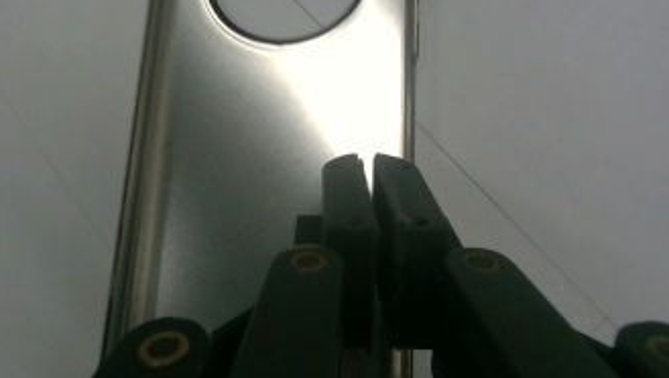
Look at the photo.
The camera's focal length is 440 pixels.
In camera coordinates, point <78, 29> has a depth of 14 cm.
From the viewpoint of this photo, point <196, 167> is 12 cm away.
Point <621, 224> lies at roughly 12 cm from the camera.
